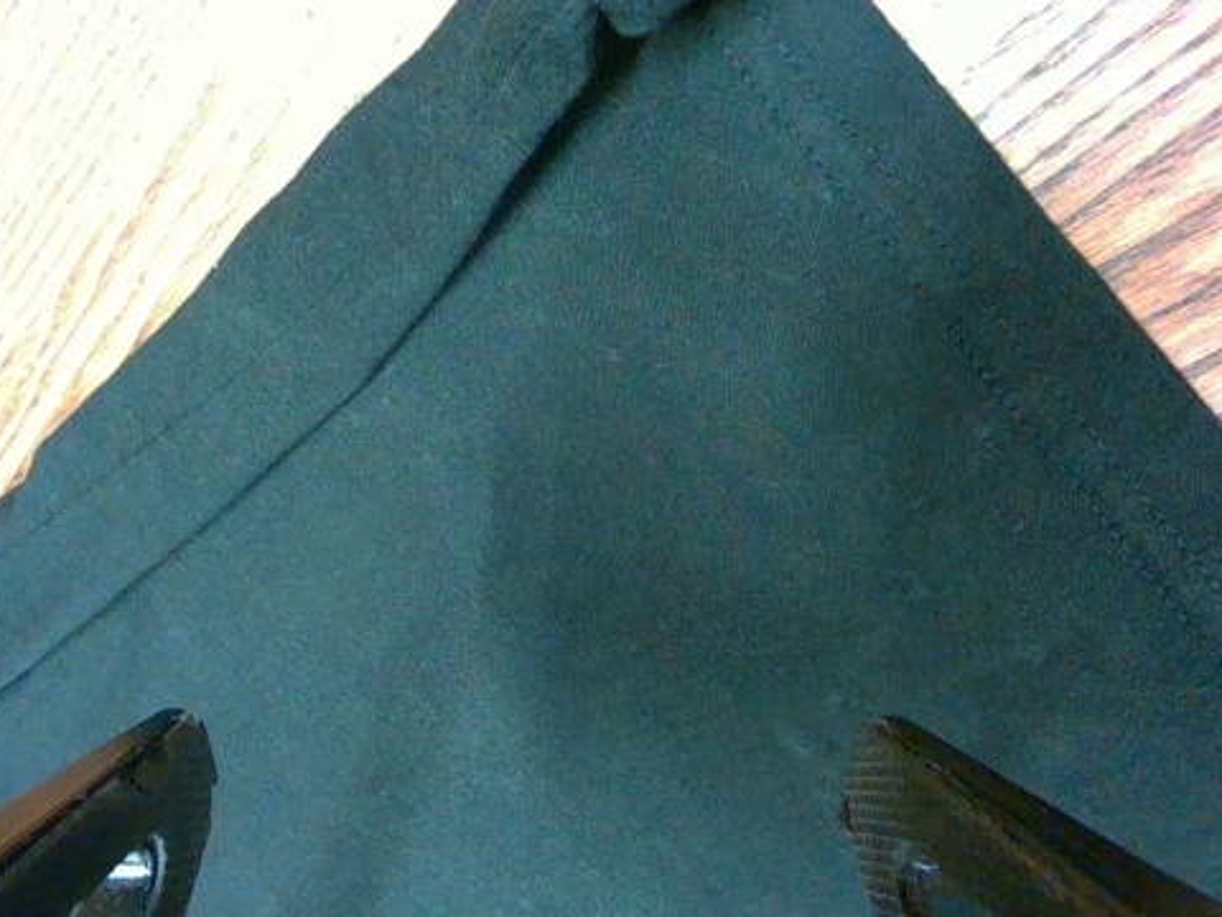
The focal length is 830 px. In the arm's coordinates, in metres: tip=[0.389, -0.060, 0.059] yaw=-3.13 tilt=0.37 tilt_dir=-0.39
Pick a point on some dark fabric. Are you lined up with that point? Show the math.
Dark fabric: at (650, 447)
Spot straight below the gripper: (649, 547)
Gap right in the image ≈ -0.001 m
Gap up in the image ≈ 0.019 m
Image right, in the arm's axes = (cos(yaw), sin(yaw)) = (cos(-3.13), sin(-3.13)) = (-1.000, -0.012)
Image up, in the arm's axes = (-sin(yaw), cos(yaw)) = (0.012, -1.000)
Move = gap right * image right + gap up * image up = -0.001 * (-1.000, -0.012) + 0.019 * (0.012, -1.000) = (0.001, -0.019) m
Target = tip + move = (0.389, -0.060) + (0.001, -0.019) = (0.390, -0.079) m
Length of the move = sqrt(0.001^2 + (-0.019)^2) = 0.019 m
Lined up (within 0.02 m)? 0.019 < 0.02, so yes
